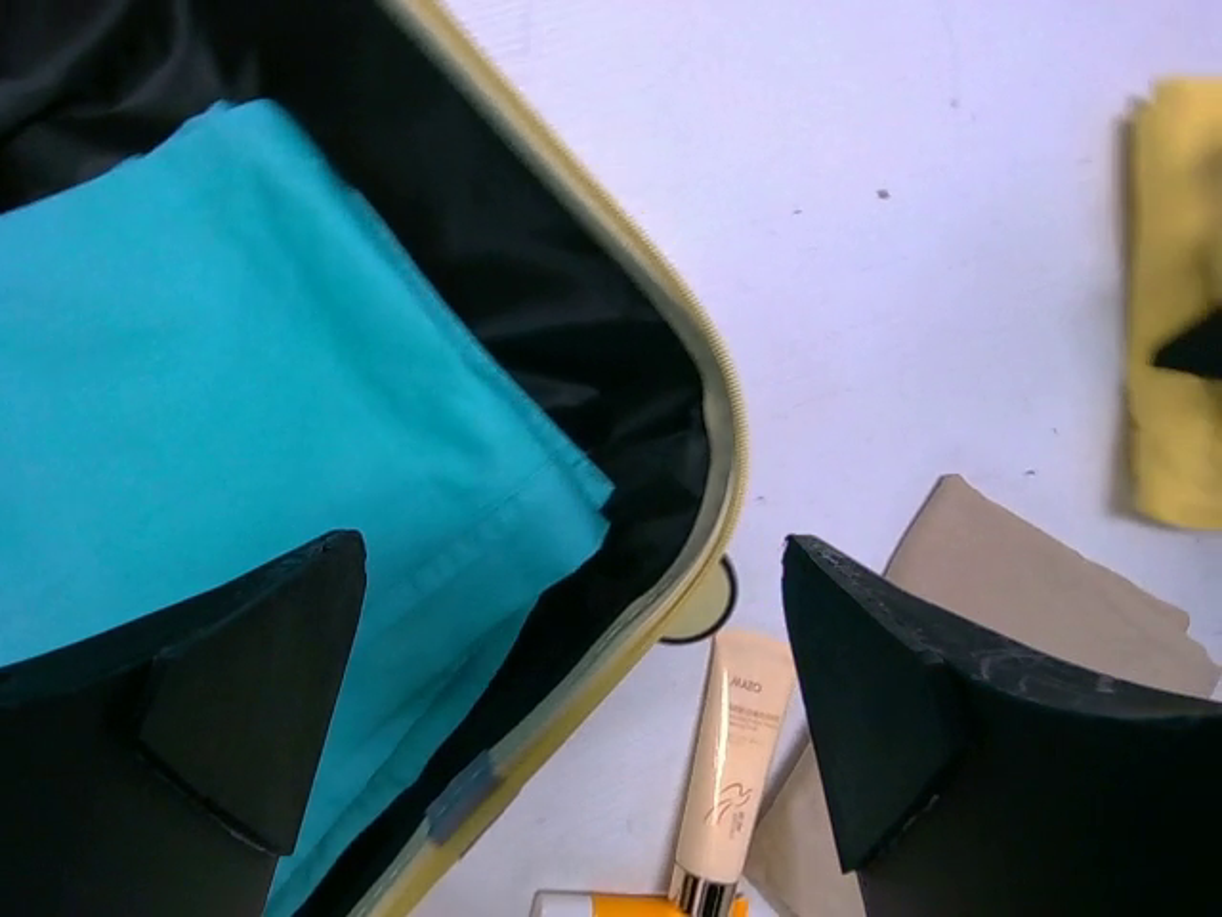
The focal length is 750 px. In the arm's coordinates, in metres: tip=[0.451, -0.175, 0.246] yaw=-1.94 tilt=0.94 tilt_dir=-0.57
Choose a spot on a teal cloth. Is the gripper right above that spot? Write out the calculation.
Teal cloth: pixel (230, 421)
Going straight down, the gripper lands at: (487, 518)
Error right in the image ~ -0.096 m
Error up in the image ~ 0.038 m
Image right, in the arm's axes = (cos(yaw), sin(yaw)) = (cos(-1.94), sin(-1.94)) = (-0.361, -0.933)
Image up, in the arm's axes = (-sin(yaw), cos(yaw)) = (0.933, -0.361)
Move = error right * image right + error up * image up = -0.096 * (-0.361, -0.933) + 0.038 * (0.933, -0.361) = (0.070, 0.076) m
New position = tip + move = (0.451, -0.175) + (0.070, 0.076) = (0.521, -0.099) m
Length of the move = sqrt(0.070**2 + 0.076**2) = 0.103 m
Lined up (within 0.02 m)? 0.103 >= 0.02, so no
